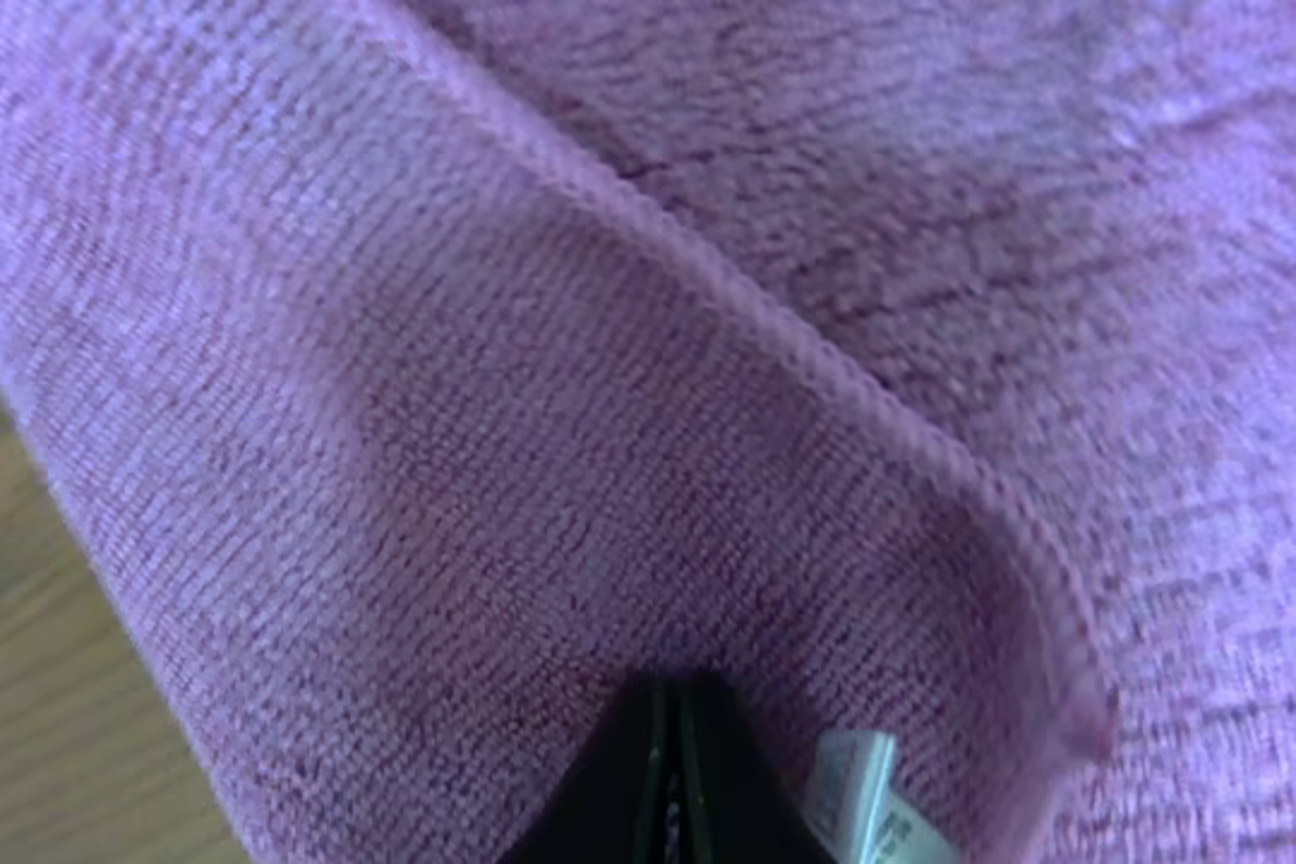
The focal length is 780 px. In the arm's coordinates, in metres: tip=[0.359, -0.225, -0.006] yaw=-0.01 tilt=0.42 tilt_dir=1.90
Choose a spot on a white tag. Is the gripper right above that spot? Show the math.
White tag: pixel (877, 805)
Going straight down, the gripper lands at: (664, 705)
Gap right in the image ≈ 0.026 m
Gap up in the image ≈ -0.010 m
Image right, in the arm's axes = (cos(yaw), sin(yaw)) = (cos(-0.01), sin(-0.01)) = (1.000, -0.010)
Image up, in the arm's axes = (-sin(yaw), cos(yaw)) = (0.010, 1.000)
Move = gap right × image right + gap up × image up = 0.026 × (1.000, -0.010) + (-0.010) × (0.010, 1.000) = (0.026, -0.010) m
Target = tip + move = (0.359, -0.225) + (0.026, -0.010) = (0.385, -0.235) m
Length of the move = √(0.026² + (-0.010)²) = 0.028 m
Lined up (within 0.02 m)? 0.028 ≥ 0.02, so no
